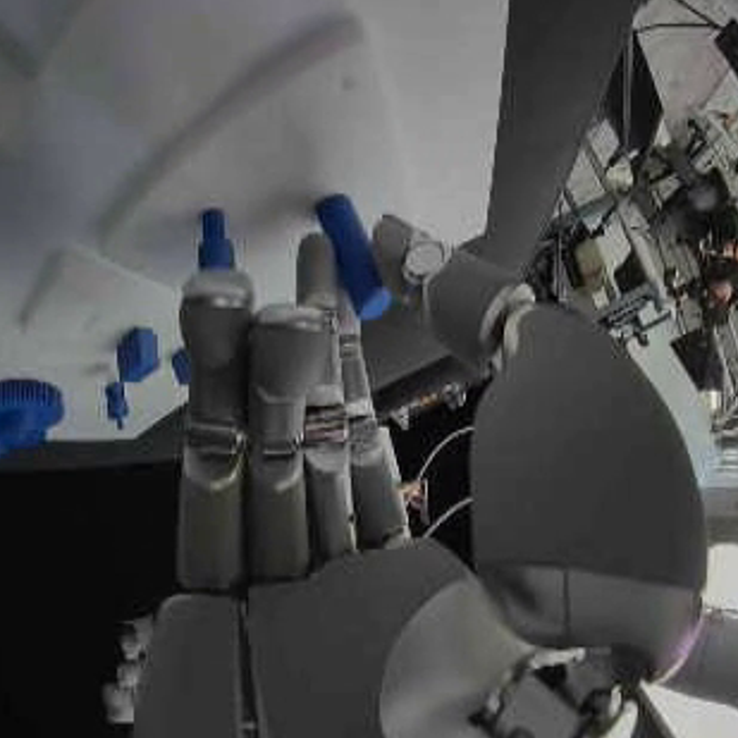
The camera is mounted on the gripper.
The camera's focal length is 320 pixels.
What's nearer the camera in this picture, the spot at column 359, row 27 or the spot at column 438, row 206? -> the spot at column 359, row 27
What's nearer the camera in this picture, the spot at column 469, row 309 or the spot at column 392, row 397? -> the spot at column 469, row 309
What's nearer the camera in this picture, the spot at column 698, row 371 or the spot at column 404, row 357? -> the spot at column 404, row 357
